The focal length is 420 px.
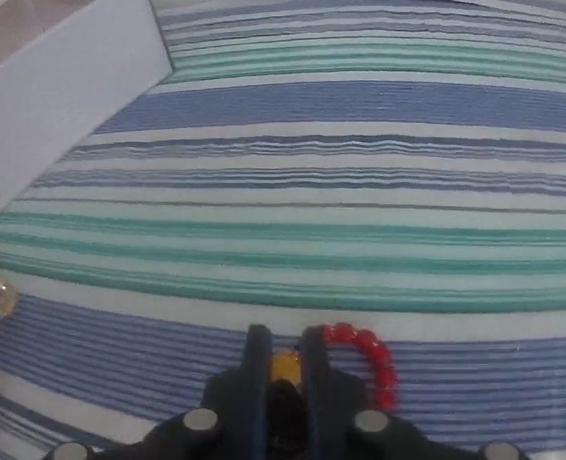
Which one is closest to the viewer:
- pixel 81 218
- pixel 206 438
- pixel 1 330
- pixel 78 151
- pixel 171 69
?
pixel 206 438

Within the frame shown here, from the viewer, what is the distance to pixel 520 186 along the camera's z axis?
21.6 centimetres

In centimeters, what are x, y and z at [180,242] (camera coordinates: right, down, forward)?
(-5.8, 0.7, 23.4)

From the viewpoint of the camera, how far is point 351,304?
0.633 feet

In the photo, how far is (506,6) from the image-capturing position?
0.357 metres

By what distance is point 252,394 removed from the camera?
91 millimetres

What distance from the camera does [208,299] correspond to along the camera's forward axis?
208 millimetres

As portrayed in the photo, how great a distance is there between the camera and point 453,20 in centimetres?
35.2

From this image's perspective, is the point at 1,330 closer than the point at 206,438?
No

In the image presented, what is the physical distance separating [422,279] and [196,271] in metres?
0.115

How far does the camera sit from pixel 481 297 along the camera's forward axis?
0.595ft

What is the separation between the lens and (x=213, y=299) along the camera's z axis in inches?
8.16

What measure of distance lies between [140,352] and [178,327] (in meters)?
0.023

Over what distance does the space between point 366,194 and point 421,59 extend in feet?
0.513

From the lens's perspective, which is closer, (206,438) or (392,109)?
(206,438)

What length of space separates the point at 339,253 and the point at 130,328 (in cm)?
11.4

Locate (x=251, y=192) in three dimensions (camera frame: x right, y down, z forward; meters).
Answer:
(-0.018, -0.022, 0.248)

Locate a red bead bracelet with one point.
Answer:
(370,359)
